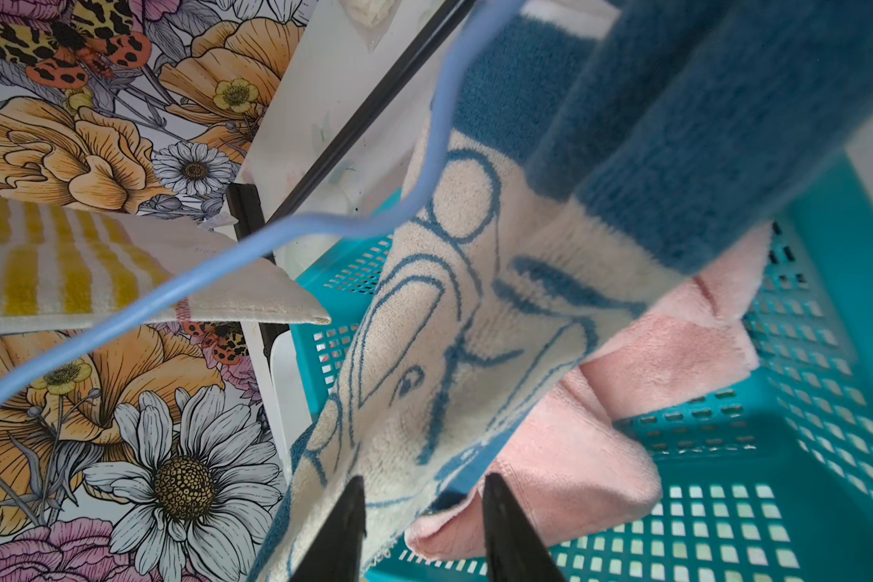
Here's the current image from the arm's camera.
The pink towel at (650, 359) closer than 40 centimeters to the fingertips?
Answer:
yes
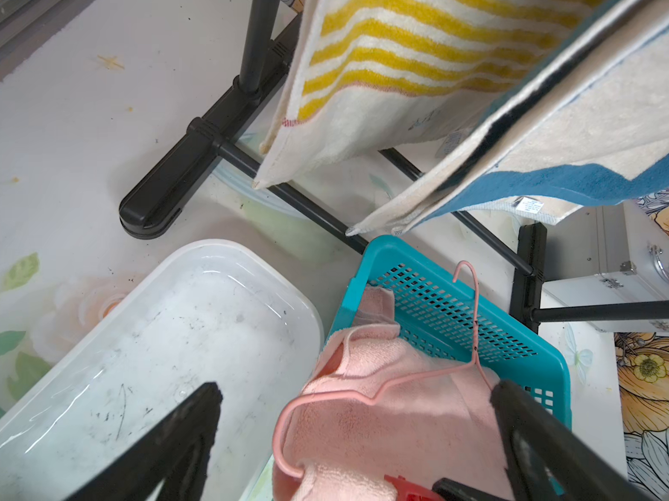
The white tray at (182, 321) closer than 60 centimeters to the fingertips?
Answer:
yes
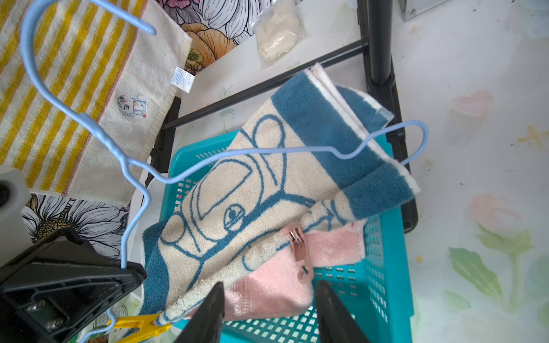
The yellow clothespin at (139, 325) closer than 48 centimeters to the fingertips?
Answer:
yes
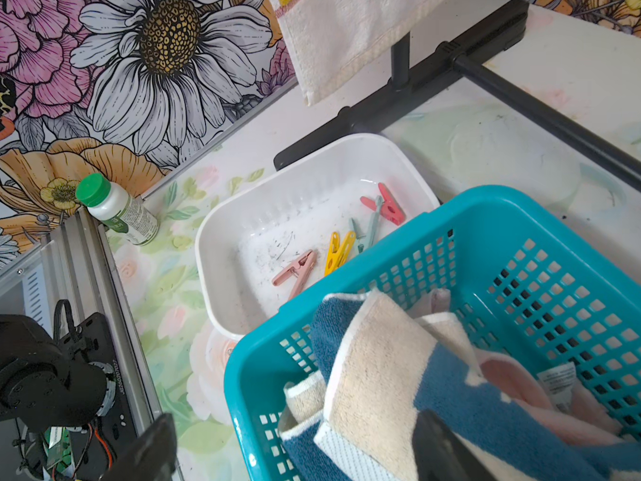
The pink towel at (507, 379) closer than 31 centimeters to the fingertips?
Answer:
yes
